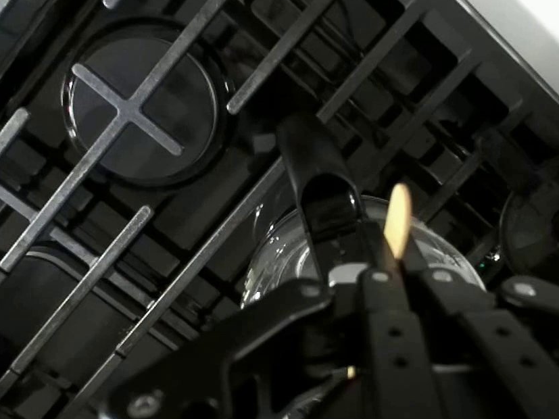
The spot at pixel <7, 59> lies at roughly 15 in from the camera.
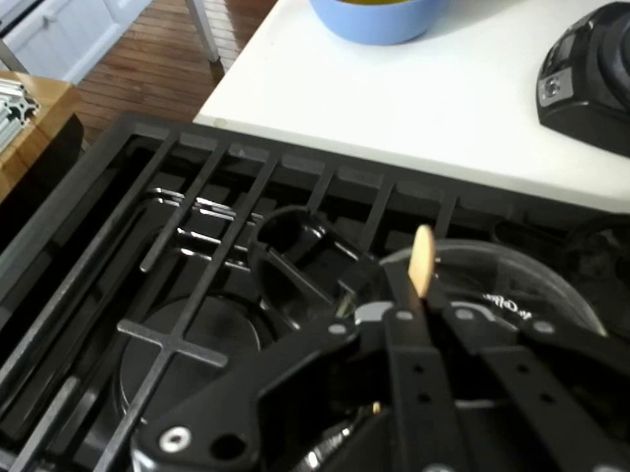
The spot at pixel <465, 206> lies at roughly 15 in from the camera.
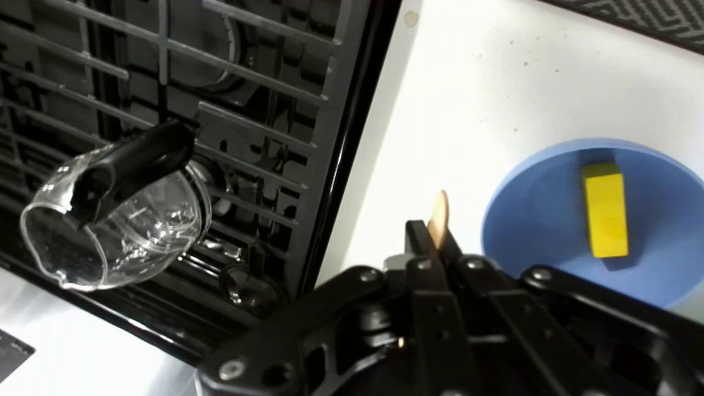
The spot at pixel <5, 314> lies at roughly 21 in from the camera.
